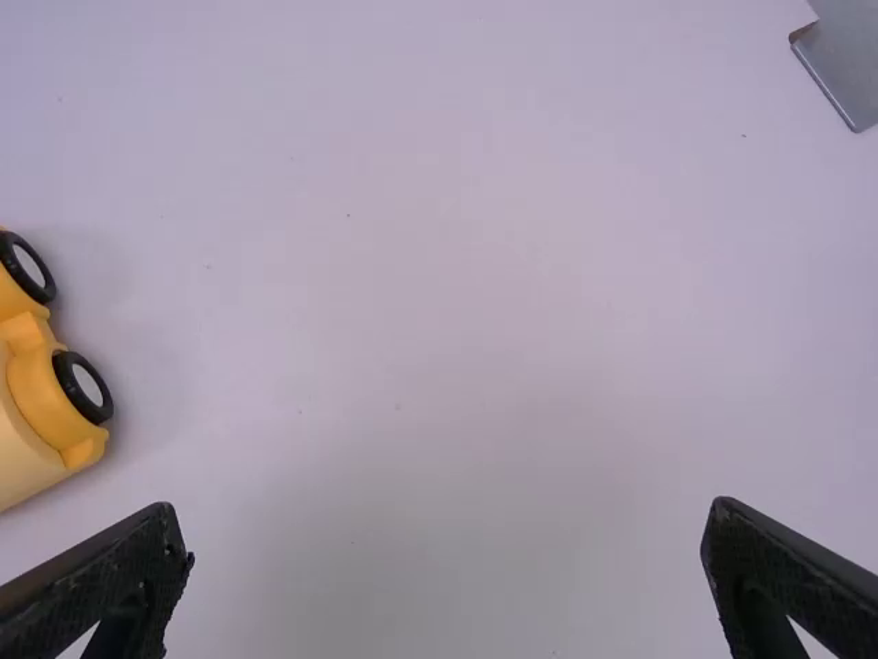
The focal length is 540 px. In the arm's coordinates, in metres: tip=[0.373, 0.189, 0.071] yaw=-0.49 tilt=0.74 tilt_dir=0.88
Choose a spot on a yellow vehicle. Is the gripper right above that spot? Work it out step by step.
Yellow vehicle: at (56, 401)
Spot straight below the gripper: (395, 507)
Error right in the picture ~ -0.105 m
Error up in the picture ~ 0.033 m
Picture right, in the arm's axes = (cos(yaw), sin(yaw)) = (cos(-0.49), sin(-0.49)) = (0.882, -0.471)
Picture up, in the arm's axes = (-sin(yaw), cos(yaw)) = (0.471, 0.882)
Move = error right * picture right + error up * picture up = -0.105 * (0.882, -0.471) + 0.033 * (0.471, 0.882) = (-0.077, 0.079) m
Goal = tip + move = (0.373, 0.189) + (-0.077, 0.079) = (0.296, 0.268) m
Distance to move = sqrt((-0.077)**2 + 0.079**2) = 0.110 m
Lined up (within 0.02 m)? 0.110 >= 0.02, so no
